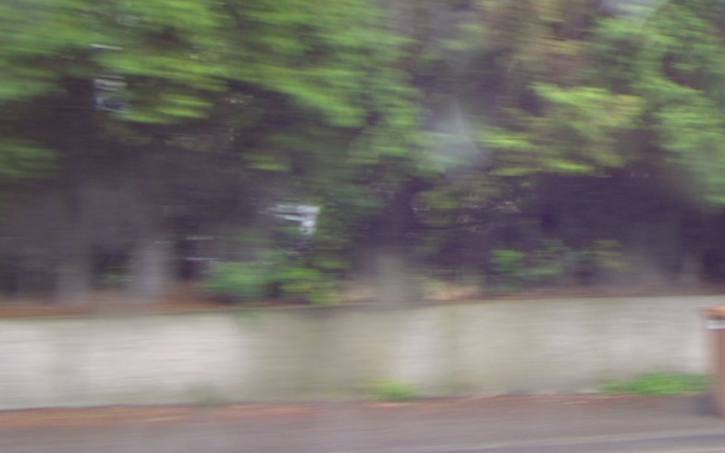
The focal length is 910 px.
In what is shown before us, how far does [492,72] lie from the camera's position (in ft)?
29.8

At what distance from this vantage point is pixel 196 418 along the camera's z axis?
7.49 metres

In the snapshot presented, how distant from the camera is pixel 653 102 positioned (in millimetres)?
8495

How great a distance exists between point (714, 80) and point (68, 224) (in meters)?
6.02

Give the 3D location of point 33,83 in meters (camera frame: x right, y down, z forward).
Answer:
(-2.26, -0.96, 6.78)

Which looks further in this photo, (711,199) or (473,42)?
(473,42)

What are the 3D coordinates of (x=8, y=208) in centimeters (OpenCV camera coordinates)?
(-271, -13, 757)

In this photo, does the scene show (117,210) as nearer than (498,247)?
Yes

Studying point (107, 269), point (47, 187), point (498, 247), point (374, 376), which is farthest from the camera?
point (498, 247)

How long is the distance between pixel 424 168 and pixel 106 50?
276 centimetres

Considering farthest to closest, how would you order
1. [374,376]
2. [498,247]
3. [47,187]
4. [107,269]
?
[498,247]
[107,269]
[374,376]
[47,187]

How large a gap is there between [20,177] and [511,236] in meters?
4.77

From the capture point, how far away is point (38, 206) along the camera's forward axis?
7.67 m

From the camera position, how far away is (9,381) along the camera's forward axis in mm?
7297

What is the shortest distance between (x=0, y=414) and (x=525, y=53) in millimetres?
5127

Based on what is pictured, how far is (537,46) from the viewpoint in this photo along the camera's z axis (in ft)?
26.0

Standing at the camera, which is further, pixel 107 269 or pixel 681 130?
pixel 107 269

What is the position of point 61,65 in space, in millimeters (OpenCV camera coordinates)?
(-2246, -1175, 7340)

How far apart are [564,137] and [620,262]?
2.79 m

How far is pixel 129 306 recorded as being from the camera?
796 centimetres

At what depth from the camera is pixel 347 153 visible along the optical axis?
25.5 feet

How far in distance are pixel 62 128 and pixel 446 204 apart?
328 cm

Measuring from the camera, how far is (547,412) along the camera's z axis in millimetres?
8457
